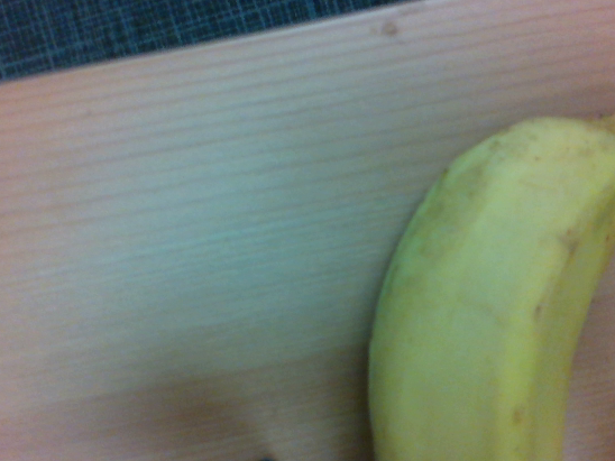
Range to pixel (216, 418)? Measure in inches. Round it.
It's 6 inches away.
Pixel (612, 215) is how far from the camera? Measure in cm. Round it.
Approximately 11 centimeters.
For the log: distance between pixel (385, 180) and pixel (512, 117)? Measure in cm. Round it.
Close to 3 centimeters.
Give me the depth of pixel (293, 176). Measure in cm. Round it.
14 centimeters, roughly.
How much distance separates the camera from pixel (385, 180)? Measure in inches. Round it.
Close to 6 inches.
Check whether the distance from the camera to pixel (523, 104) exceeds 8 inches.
no
